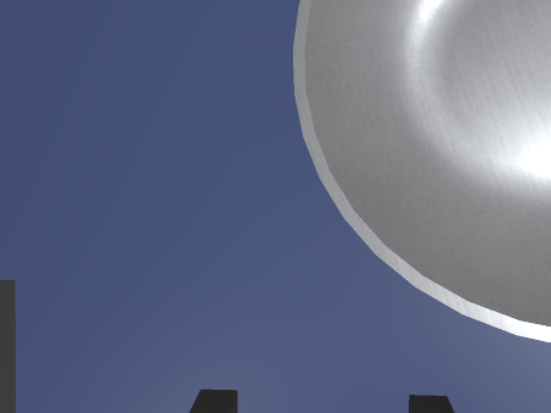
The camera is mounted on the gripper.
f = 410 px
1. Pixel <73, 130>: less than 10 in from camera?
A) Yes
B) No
A)
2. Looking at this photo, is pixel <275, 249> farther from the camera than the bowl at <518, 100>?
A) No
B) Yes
B)
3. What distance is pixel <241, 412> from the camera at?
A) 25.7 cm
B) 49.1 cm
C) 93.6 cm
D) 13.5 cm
D)
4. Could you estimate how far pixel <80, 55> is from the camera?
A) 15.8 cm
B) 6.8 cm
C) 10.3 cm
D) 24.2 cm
A)
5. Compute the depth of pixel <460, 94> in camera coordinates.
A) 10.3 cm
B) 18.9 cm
A)
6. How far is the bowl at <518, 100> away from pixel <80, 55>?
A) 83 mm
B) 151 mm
B)
